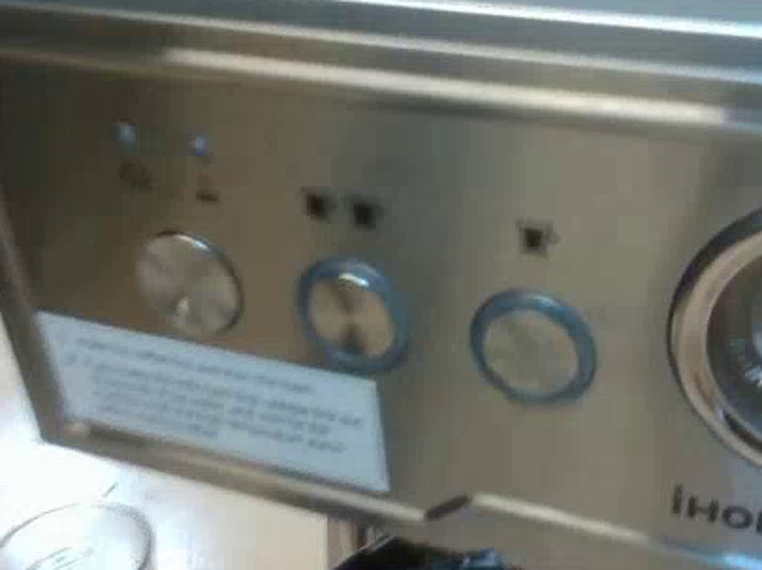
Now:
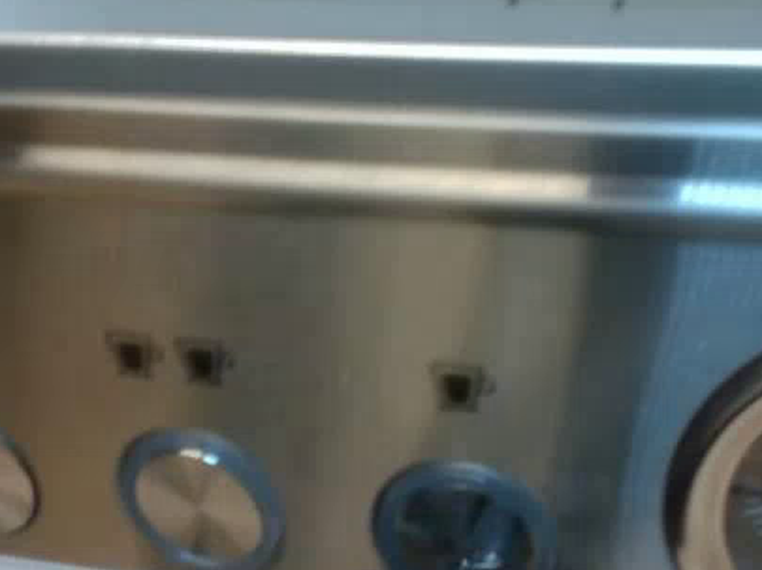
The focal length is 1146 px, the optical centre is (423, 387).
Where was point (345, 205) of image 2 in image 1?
[470, 108]
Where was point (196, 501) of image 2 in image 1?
[348, 313]
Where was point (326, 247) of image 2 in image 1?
[455, 136]
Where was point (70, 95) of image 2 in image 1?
[297, 24]
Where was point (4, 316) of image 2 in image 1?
[234, 173]
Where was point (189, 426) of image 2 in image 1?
[350, 257]
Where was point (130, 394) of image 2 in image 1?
[313, 232]
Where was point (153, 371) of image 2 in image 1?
[329, 217]
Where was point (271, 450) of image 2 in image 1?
[405, 278]
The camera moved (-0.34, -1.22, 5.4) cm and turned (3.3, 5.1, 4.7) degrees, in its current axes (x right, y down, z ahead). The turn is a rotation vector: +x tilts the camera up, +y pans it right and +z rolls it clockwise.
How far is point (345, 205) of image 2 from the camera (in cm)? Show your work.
In image 1: (470, 108)
Lens distortion: small
Corrected for the turn = (470, 108) rotated by (-3.3, -5.1, -4.7) degrees = (348, 178)
Parallax in y = 178 - 205 = -27 px
Pixels from centre = 178 - 387 = -209 px
Depth = (focal length × move down - pixels from centre × move ahead) / parallax = (1146 × (-1.22) - (-209) × 5.4) / (-27) = (-1398.12 - (-1128.6)) / (-27) = -269.52 / (-27) = 10.0 cm
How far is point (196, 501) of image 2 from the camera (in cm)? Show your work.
In image 1: (348, 313)
Lens distortion: small
Corrected for the turn = (348, 313) rotated by (-3.3, -5.1, -4.7) degrees = (242, 389)
Parallax in y = 389 - 501 = -112 px
Pixels from centre = 389 - 387 = 2 px
Depth = (focal length × move down - pixels from centre × move ahead) / parallax = (1146 × (-1.22) - 2 × 5.4) / (-112) = (-1398.12 - 10.8) / (-112) = -1408.92 / (-112) = 12.6 cm
